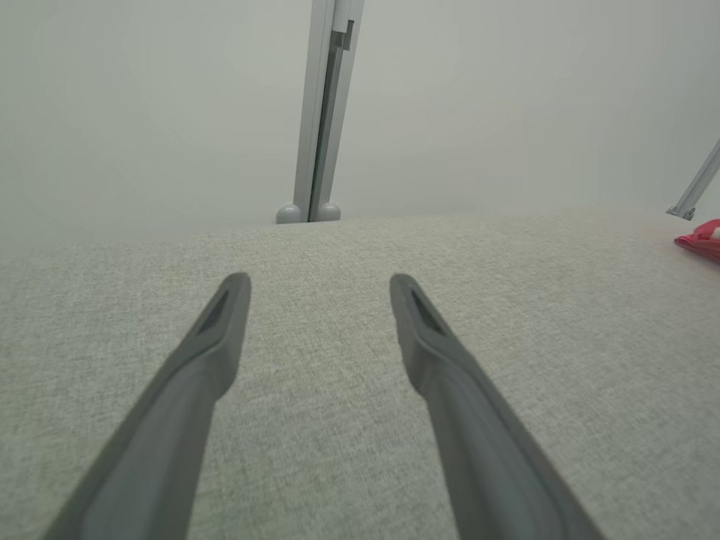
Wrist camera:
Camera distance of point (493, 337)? 19.3 cm
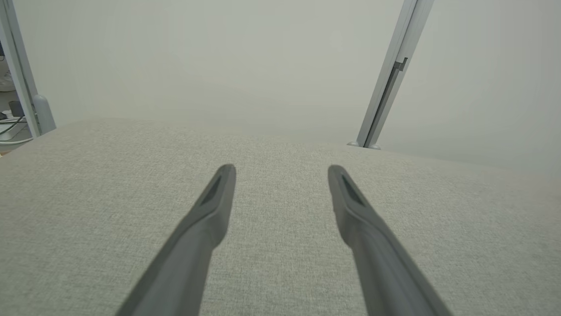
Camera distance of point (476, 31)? 57.2 cm
